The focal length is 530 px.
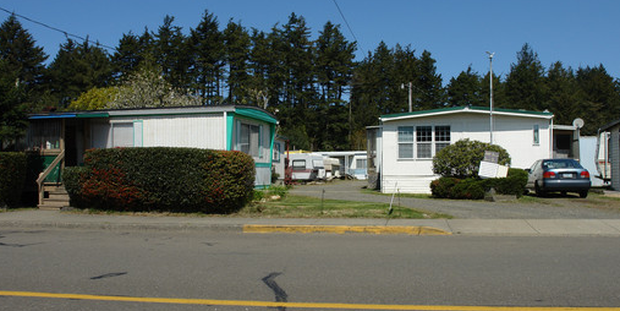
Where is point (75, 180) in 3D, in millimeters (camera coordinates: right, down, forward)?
(-6608, 710, 15203)

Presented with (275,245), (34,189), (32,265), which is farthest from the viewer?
(34,189)

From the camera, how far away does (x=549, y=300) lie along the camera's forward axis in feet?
18.6

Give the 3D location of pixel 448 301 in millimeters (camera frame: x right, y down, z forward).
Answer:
(1507, 1593, 5695)

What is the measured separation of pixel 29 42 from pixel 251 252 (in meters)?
74.9

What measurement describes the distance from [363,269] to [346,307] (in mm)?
1941

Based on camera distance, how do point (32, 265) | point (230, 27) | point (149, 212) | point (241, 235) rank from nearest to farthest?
point (32, 265)
point (241, 235)
point (149, 212)
point (230, 27)

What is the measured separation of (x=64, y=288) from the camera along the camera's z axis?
262 inches

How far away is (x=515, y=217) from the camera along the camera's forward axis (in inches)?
525

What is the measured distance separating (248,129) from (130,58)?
165ft

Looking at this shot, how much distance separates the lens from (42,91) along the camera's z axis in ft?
229

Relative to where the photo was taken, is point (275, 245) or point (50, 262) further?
point (275, 245)

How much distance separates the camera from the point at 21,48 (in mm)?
71110

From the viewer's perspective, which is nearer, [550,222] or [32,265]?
[32,265]

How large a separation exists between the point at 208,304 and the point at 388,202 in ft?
37.3

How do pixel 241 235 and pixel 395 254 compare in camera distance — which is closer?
pixel 395 254

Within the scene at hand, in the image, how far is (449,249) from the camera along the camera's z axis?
359 inches

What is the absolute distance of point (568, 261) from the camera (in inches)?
309

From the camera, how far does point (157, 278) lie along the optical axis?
23.4ft

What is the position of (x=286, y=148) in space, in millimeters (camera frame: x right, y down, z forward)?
(-1576, -458, 36386)

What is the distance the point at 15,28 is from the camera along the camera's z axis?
238ft

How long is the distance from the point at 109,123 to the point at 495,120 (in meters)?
16.5

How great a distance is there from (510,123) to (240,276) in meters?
20.2
